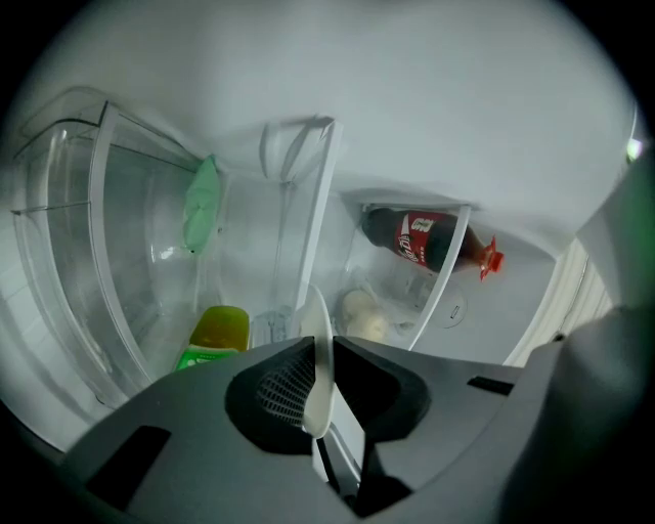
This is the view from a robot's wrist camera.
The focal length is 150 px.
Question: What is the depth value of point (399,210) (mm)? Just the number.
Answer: 294

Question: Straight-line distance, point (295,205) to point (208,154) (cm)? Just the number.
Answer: 21.3

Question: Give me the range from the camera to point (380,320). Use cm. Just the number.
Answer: 33.9

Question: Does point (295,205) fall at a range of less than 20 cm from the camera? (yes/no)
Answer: No

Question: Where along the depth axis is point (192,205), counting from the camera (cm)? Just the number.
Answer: 17.9

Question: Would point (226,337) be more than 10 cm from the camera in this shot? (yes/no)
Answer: Yes

